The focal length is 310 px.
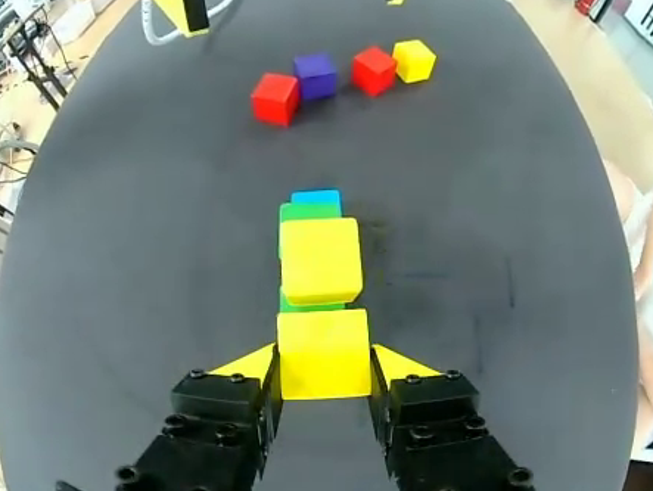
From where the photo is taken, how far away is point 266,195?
224 mm

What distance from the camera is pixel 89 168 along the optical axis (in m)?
0.232

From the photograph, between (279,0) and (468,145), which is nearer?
(468,145)

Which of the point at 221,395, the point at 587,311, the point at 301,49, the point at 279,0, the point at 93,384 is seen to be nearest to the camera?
the point at 221,395

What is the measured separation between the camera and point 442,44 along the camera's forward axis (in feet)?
0.958

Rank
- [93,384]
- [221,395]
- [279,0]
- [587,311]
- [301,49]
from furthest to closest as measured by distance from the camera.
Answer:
[279,0], [301,49], [587,311], [93,384], [221,395]

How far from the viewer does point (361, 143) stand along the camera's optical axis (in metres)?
0.240

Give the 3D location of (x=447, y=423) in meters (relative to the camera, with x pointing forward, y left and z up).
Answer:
(0.062, -0.029, -0.043)

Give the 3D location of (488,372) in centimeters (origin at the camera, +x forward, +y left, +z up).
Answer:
(18.3, -11.2, -8.9)

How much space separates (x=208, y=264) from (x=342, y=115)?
162 millimetres

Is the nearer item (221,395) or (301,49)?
(221,395)

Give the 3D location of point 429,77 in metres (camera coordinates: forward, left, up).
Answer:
(0.270, -0.103, 0.170)

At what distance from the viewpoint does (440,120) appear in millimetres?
251

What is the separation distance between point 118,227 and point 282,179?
142 millimetres

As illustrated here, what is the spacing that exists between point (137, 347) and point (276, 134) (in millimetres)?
197

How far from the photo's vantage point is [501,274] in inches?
8.11

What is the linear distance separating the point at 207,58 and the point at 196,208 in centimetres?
18.7

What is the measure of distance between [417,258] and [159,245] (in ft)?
0.617

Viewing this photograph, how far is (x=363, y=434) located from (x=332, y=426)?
0.067 feet

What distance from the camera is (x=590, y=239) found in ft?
0.709

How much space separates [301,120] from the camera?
0.247m

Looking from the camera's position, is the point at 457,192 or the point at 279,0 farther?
the point at 279,0

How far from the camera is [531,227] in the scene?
0.219 meters
